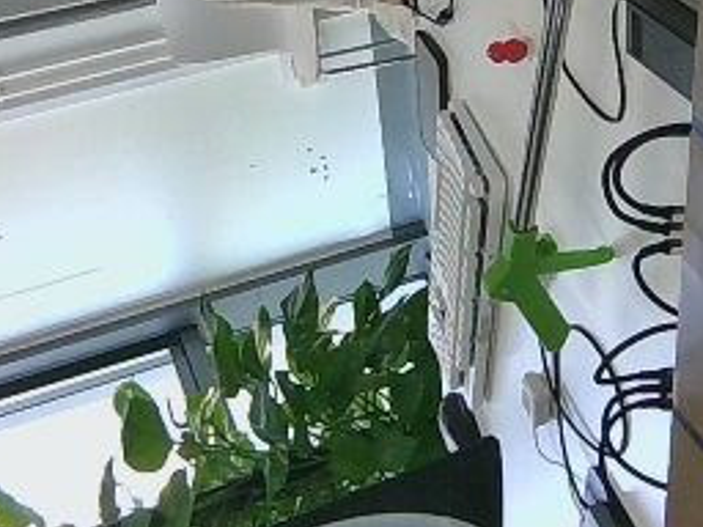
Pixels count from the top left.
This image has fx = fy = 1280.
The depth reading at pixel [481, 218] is 134 centimeters.
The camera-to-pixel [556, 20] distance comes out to 90 centimeters.
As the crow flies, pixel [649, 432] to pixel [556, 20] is 36 centimeters.
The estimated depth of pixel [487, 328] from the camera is 150 centimeters.
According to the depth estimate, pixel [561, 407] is 132 centimeters from the camera.
